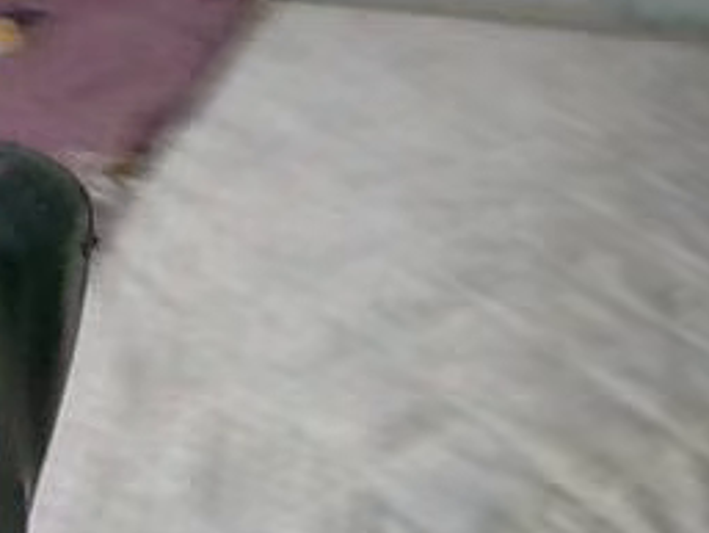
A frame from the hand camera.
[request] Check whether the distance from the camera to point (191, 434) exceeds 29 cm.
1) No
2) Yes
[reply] 2
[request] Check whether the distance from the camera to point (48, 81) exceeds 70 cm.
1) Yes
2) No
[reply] 1
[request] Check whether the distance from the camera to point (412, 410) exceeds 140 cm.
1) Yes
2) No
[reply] 2
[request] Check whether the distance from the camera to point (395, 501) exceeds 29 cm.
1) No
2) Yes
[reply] 2
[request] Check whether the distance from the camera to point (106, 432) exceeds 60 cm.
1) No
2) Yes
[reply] 2
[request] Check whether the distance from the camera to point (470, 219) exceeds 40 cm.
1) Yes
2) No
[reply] 1
